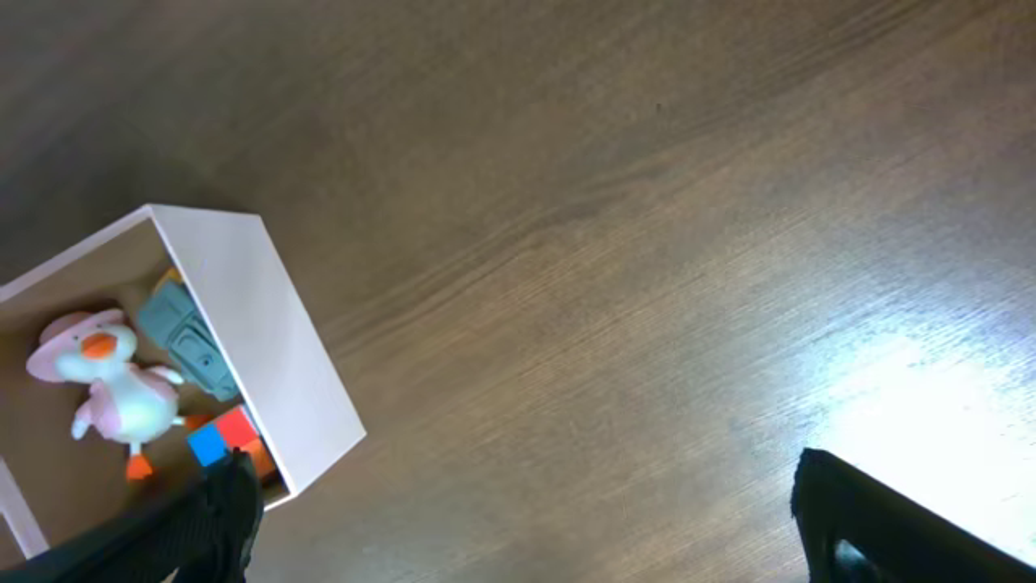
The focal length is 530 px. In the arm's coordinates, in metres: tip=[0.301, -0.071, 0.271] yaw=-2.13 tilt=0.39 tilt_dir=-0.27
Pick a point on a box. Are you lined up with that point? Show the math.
Box: at (214, 243)
Spot straight below the gripper: (561, 317)
Gap right in the image ~ -0.216 m
Gap up in the image ~ 0.050 m
Image right, in the arm's axes = (cos(yaw), sin(yaw)) = (cos(-2.13), sin(-2.13)) = (-0.531, -0.848)
Image up, in the arm's axes = (-sin(yaw), cos(yaw)) = (0.848, -0.531)
Move = gap right * image right + gap up * image up = -0.216 * (-0.531, -0.848) + 0.050 * (0.848, -0.531) = (0.157, 0.157) m
New position = tip + move = (0.301, -0.071) + (0.157, 0.157) = (0.458, 0.086) m
Distance to move = sqrt(0.157**2 + 0.157**2) = 0.222 m
Lined up (within 0.02 m)? 0.222 >= 0.02, so no
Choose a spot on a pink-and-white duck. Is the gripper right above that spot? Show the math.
Pink-and-white duck: at (88, 340)
Spot straight below the gripper: (561, 317)
Gap right in the image ~ -0.328 m
Gap up in the image ~ -0.017 m
Image right, in the arm's axes = (cos(yaw), sin(yaw)) = (cos(-2.13), sin(-2.13)) = (-0.531, -0.848)
Image up, in the arm's axes = (-sin(yaw), cos(yaw)) = (0.848, -0.531)
Move = gap right * image right + gap up * image up = -0.328 * (-0.531, -0.848) + (-0.017) * (0.848, -0.531) = (0.160, 0.287) m
New position = tip + move = (0.301, -0.071) + (0.160, 0.287) = (0.461, 0.216) m
Distance to move = sqrt(0.160**2 + 0.287**2) = 0.329 m
Lined up (within 0.02 m)? 0.329 >= 0.02, so no
